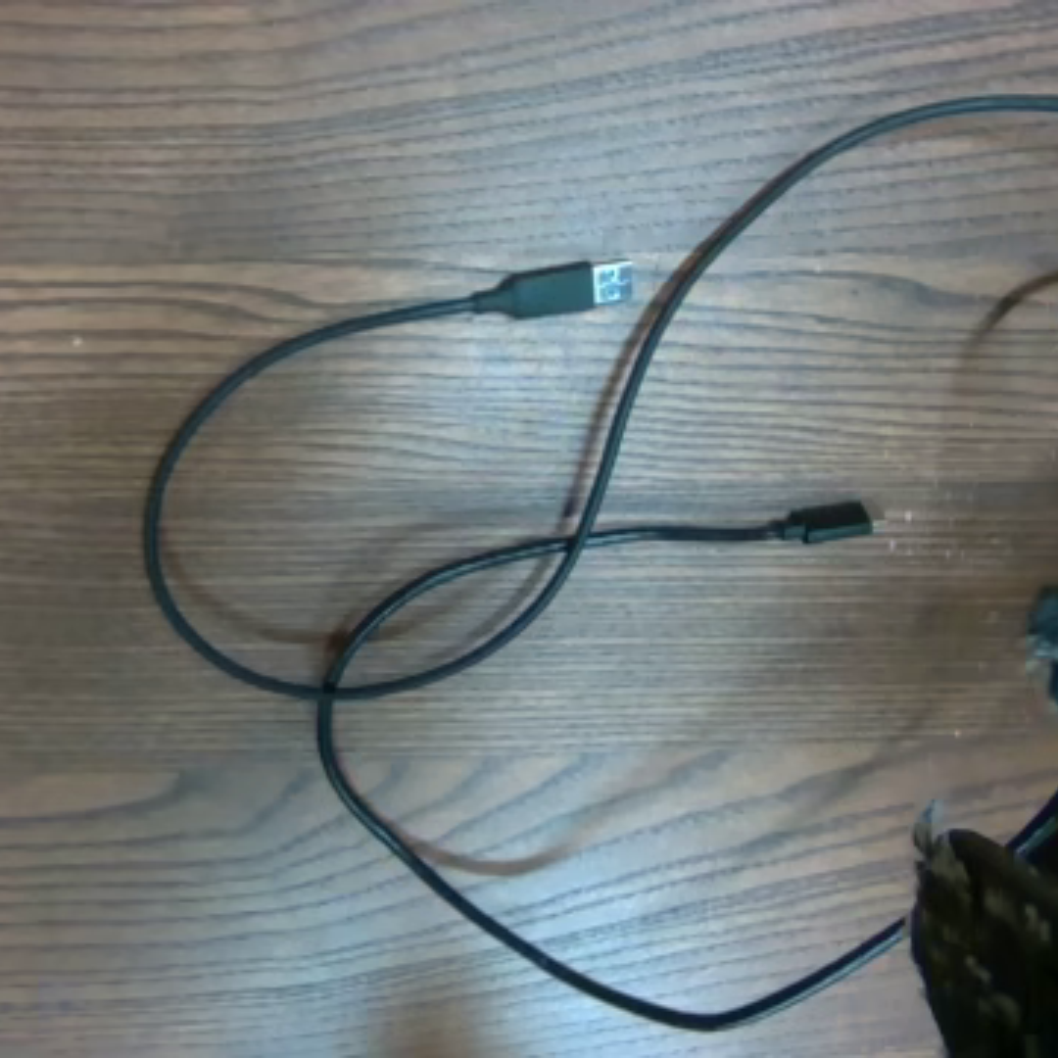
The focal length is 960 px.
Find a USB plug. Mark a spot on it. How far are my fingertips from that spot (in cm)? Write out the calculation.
Where the fingertips would meet: pixel (455, 869), depth: about 9.5 cm
USB plug: pixel (568, 289), depth: about 29.3 cm
Forward = object depth - fingertip depth = 29.3 - 9.5 = 19.8 cm
Right of the fingertips: about 3.3 cm
Down from the fingertips: about -10.8 cm
Straight-line distance = sqrt(forward^2 + right^2 + down^2) = sqrt(19.8^2 + 3.3^2 + (-10.8)^2) = 22.8 cm
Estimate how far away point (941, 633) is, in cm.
32.6
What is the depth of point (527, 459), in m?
0.31
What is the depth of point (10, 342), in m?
0.29
